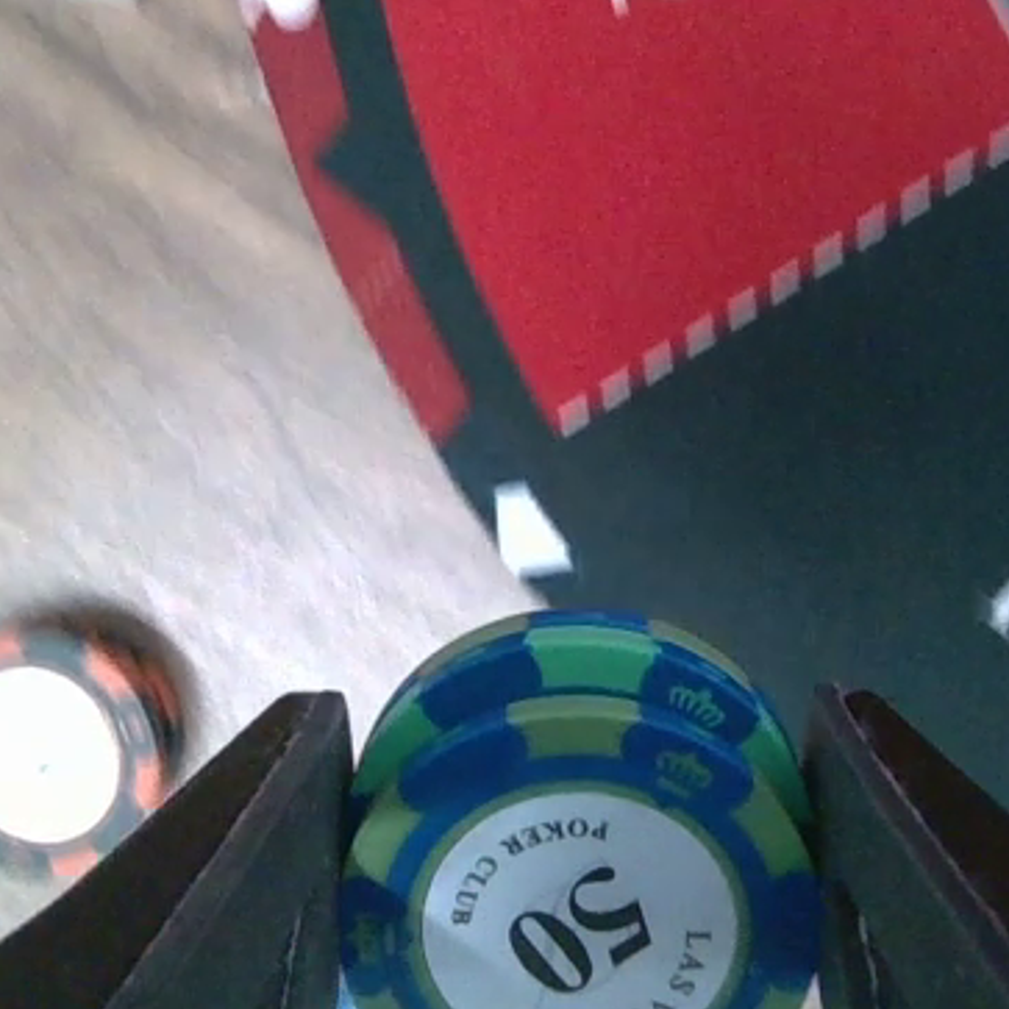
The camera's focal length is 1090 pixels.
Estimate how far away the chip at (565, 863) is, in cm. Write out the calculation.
Real size ≈ 3.6 cm
Edge pixels: (348, 863), (807, 863)
Apparent size = 807 - 348 = 459 px
Distance = focal length * real size / apparent size = 1090 * 3.6 / 459 = 8.5 cm
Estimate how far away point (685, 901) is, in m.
0.086
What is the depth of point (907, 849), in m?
0.067
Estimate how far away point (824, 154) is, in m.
0.163
